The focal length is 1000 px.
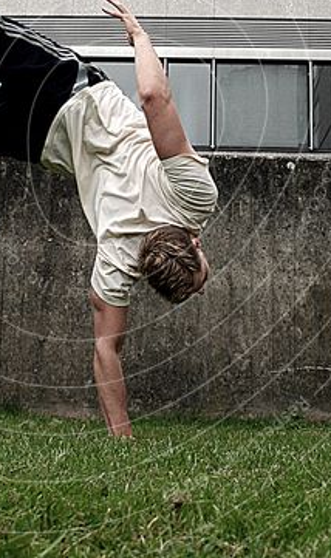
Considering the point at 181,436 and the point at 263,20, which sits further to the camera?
the point at 263,20

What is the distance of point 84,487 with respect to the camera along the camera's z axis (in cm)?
298

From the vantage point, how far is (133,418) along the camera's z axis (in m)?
7.90

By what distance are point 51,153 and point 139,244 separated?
75 centimetres

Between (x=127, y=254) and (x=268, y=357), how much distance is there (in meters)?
2.95

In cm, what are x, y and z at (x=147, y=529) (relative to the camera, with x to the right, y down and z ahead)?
(-4, 58, 242)

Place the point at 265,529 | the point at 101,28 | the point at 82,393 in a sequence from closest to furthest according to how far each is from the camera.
the point at 265,529, the point at 82,393, the point at 101,28

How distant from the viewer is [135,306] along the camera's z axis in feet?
26.4

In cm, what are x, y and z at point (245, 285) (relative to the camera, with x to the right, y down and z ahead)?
(64, 4, 813)

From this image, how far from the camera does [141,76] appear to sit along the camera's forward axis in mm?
4587

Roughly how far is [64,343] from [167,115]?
3530mm

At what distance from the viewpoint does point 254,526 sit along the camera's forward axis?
250 cm

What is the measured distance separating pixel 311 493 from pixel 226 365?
4.93 m

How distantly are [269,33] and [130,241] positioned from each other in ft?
38.6

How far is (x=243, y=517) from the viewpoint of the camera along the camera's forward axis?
2.58 m

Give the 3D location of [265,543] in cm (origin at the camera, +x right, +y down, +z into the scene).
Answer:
(22, 58, 231)

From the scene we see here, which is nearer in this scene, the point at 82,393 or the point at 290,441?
the point at 290,441

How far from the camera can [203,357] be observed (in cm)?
804

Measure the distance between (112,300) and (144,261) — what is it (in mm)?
384

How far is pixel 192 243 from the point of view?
529 centimetres

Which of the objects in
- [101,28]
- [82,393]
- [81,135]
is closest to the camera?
[81,135]

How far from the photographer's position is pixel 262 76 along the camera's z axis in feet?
48.9

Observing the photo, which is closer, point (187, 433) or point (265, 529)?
point (265, 529)
